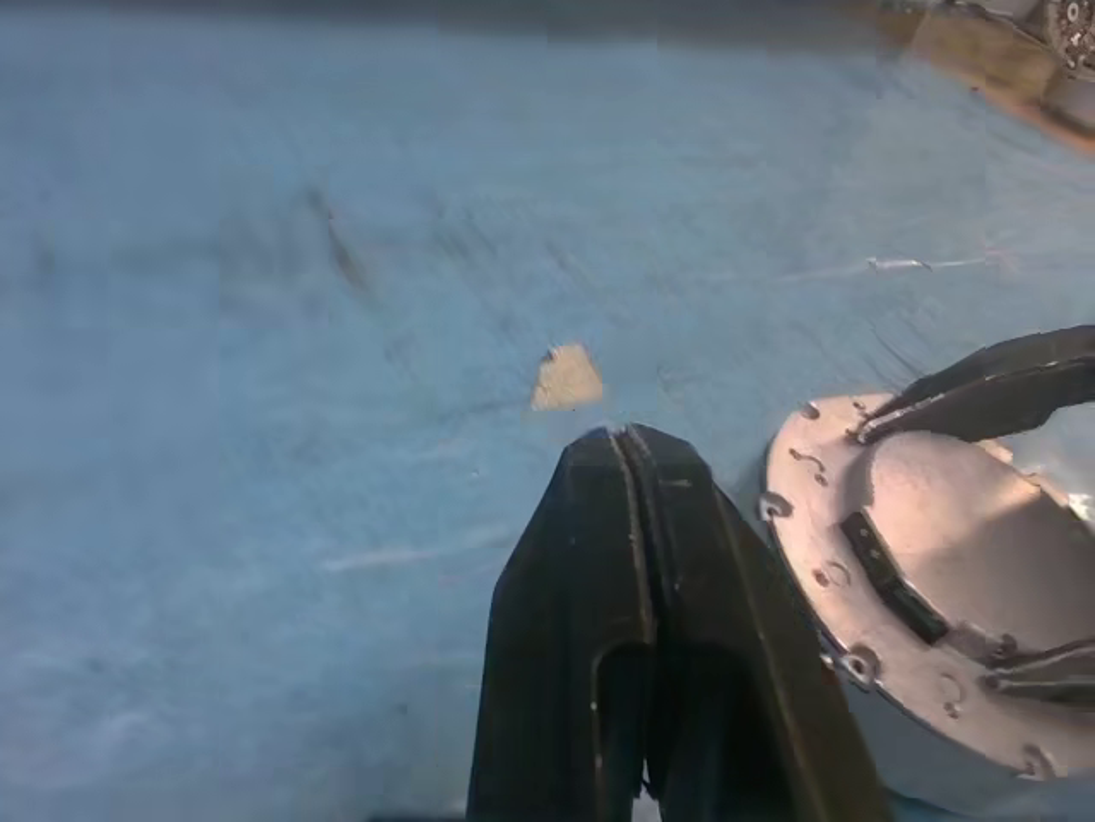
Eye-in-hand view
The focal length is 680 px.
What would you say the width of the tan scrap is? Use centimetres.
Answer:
2.2 cm, roughly.
